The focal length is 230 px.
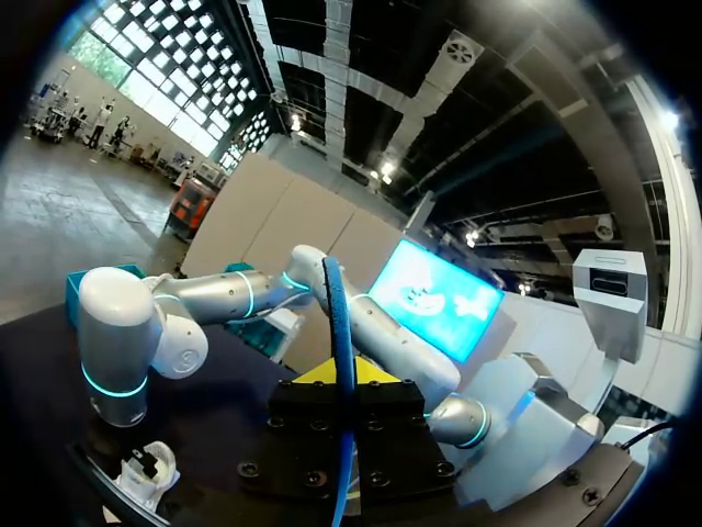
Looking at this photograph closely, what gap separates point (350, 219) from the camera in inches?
87.53

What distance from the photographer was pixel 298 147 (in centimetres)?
719.1

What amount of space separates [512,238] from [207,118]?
10.25 meters

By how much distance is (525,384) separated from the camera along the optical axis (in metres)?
0.34

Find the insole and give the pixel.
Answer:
(338,309)

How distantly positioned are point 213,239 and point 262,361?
6.408ft

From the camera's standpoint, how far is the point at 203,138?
19.213 ft

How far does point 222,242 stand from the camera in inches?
91.93

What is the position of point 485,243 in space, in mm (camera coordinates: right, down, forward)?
(4238, -806, 6293)

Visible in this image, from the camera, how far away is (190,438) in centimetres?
37.4

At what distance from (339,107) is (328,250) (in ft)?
15.29

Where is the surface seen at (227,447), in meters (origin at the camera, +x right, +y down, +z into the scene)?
(-0.335, 0.492, 0.433)

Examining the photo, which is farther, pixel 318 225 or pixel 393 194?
pixel 393 194

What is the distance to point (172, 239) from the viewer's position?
10.684ft

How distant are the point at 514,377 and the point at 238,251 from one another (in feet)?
8.27

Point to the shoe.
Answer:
(148, 467)

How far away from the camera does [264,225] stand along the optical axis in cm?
229.7

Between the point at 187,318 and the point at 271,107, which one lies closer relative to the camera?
the point at 187,318

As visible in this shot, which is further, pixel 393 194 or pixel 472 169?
pixel 393 194
